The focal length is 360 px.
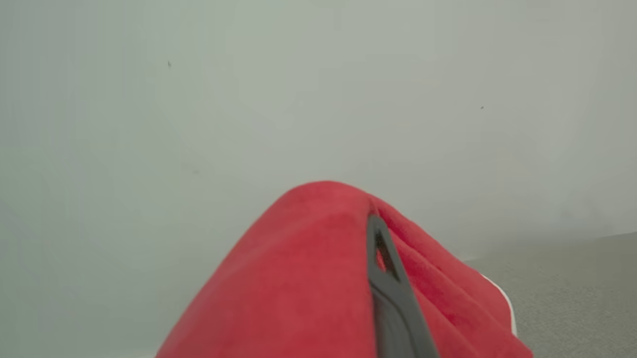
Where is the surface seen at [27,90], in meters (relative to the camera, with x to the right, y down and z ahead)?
(-0.375, -0.114, 0.500)

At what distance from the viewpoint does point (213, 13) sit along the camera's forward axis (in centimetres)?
51.0

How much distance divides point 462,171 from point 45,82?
66.1cm

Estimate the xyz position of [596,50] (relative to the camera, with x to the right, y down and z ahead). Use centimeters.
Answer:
(53.2, -25.2, 62.9)

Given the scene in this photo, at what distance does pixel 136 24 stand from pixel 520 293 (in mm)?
587

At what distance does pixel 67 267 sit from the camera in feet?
1.918

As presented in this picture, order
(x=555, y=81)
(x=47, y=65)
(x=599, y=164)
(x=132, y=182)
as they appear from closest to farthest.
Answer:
(x=47, y=65)
(x=132, y=182)
(x=555, y=81)
(x=599, y=164)

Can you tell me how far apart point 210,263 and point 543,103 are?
0.691m

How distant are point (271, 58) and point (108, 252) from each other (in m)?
0.396

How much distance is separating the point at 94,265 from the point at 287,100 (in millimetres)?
402

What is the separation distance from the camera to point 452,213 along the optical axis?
27.40 inches

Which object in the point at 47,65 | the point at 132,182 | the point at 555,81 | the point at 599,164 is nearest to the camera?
the point at 47,65

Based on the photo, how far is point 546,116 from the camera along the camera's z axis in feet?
2.158

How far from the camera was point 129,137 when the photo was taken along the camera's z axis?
54.2 centimetres

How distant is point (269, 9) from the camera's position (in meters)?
0.520

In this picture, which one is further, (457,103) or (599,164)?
(599,164)

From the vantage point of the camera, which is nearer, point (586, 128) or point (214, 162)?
point (214, 162)

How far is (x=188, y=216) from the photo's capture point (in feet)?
1.956

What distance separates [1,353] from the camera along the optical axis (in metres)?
0.608

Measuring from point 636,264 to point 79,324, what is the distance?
85.7 centimetres

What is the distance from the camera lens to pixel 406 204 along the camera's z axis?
66.2 cm

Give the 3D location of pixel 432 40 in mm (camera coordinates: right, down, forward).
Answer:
(184, -225, 572)

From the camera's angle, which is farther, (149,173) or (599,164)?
(599,164)
